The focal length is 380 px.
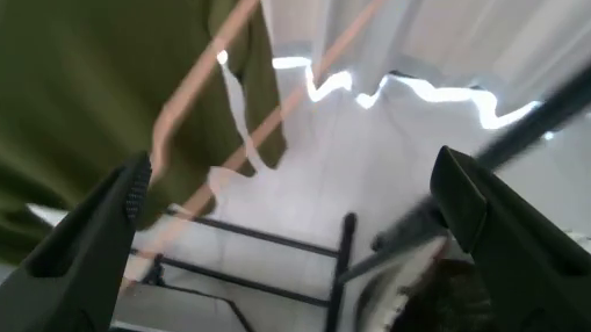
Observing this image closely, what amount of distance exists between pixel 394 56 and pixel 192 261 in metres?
0.859

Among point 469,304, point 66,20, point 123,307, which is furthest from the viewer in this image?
point 469,304

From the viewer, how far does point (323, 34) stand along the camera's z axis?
43.39 inches

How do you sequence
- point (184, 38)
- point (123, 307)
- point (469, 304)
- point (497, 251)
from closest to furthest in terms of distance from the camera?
point (497, 251) → point (184, 38) → point (123, 307) → point (469, 304)

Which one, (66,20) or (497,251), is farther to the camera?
(66,20)

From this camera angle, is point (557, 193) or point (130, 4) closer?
point (130, 4)

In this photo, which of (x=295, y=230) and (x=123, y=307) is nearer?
(x=123, y=307)

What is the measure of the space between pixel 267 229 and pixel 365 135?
17.47 inches

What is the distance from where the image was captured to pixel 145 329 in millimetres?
775

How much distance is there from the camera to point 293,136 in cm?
124.3

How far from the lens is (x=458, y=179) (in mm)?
169

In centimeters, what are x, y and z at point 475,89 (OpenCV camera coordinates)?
(58.6, -24.9, 128.3)

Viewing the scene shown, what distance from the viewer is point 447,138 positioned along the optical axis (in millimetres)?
1263

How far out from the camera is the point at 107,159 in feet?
1.480

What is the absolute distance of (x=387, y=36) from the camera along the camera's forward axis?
1.063 m

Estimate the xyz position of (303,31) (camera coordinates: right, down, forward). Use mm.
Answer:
(22, -422, 1196)

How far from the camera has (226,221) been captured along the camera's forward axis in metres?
1.126

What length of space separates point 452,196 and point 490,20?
39.98 inches

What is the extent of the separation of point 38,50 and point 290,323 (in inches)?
36.19

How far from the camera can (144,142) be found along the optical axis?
47.2cm

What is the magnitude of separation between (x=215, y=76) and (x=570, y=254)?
1.414 feet

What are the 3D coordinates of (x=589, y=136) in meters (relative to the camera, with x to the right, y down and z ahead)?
(0.940, -0.094, 1.277)

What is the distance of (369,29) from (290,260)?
69.4 centimetres
